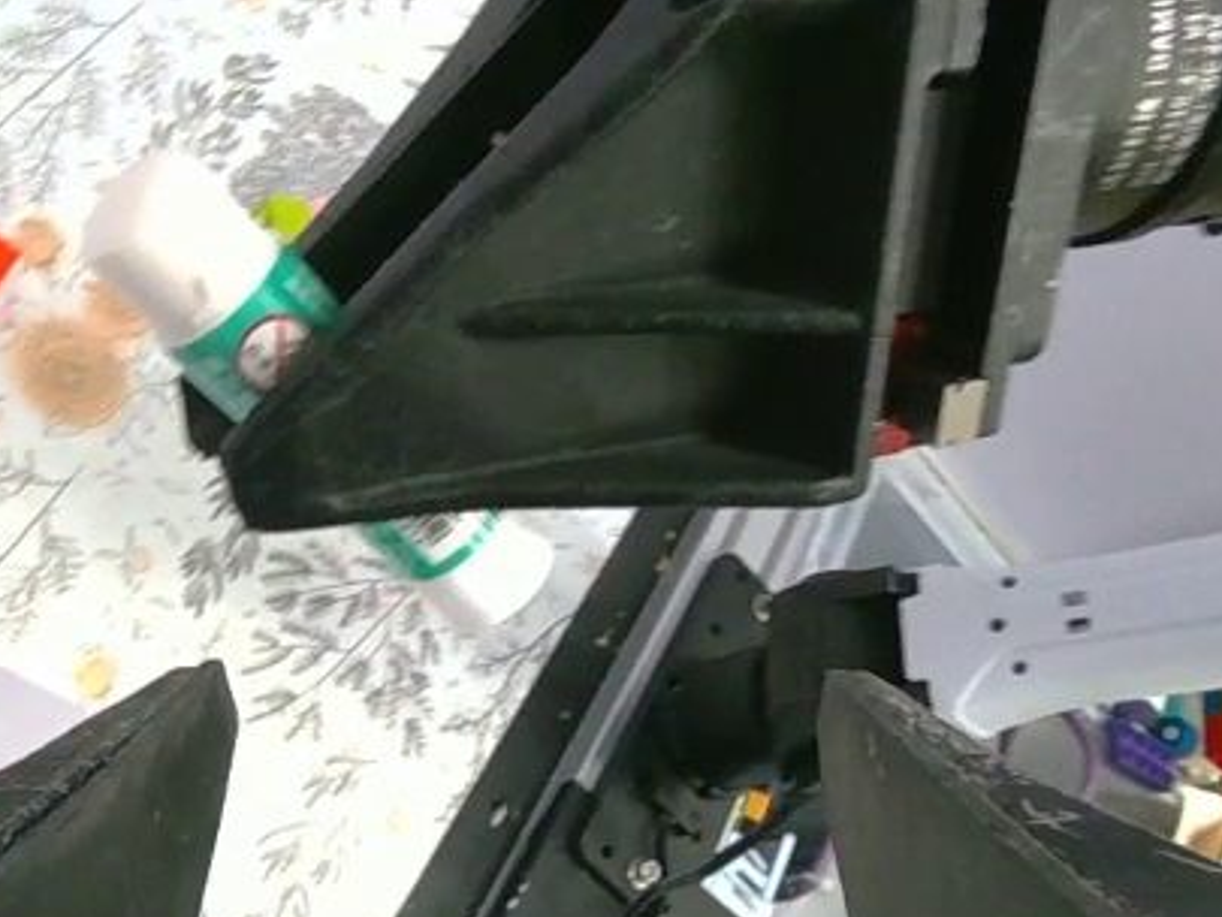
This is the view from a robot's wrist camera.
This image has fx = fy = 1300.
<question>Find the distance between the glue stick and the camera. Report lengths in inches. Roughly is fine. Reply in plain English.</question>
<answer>6 inches.</answer>
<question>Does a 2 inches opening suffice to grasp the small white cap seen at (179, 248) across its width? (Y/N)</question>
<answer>Y</answer>
